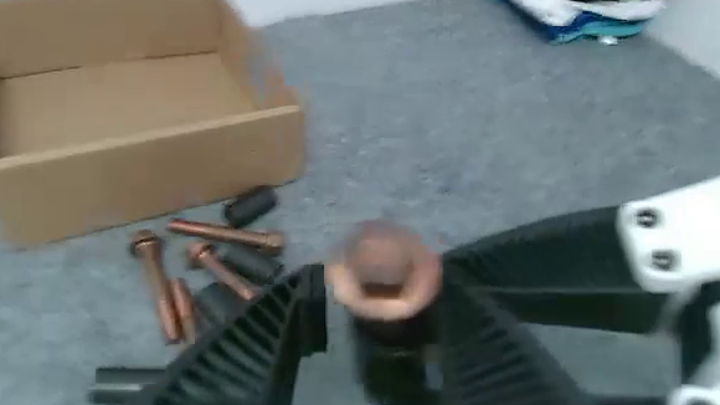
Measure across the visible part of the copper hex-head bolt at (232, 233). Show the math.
Real span ≈ 7.2 cm
Opposite edges: (170, 221), (284, 243)
Apparent span = √((284 − 170)² + (243 − 221)²) = 116 px
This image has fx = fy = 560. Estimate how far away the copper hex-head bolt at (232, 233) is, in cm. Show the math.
Depth = focal length × real span ÷ apparent span = 560 × 7.2 ÷ 116 = 34.8 cm
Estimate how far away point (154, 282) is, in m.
0.32
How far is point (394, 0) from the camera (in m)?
0.66
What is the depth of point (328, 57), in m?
0.51
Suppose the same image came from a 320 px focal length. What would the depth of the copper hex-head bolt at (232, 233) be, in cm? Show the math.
Depth = focal length × real span ÷ apparent span = 320 × 7.2 ÷ 116 = 19.9 cm
